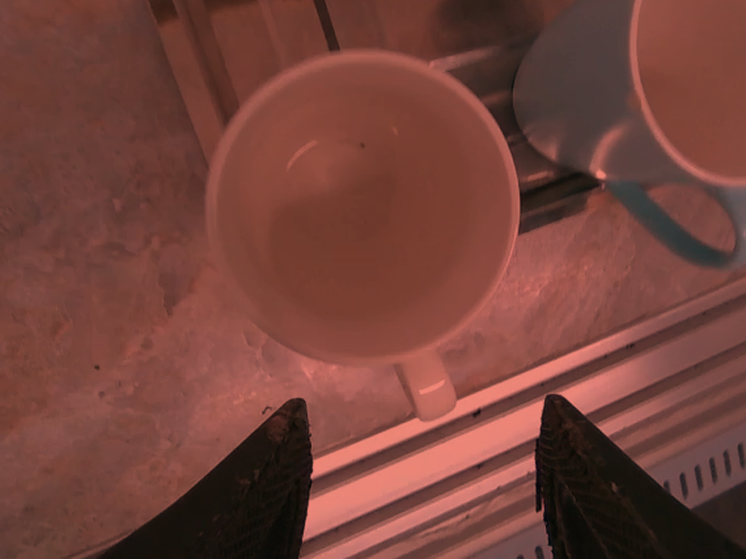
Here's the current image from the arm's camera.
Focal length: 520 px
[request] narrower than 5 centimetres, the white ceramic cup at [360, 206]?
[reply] No
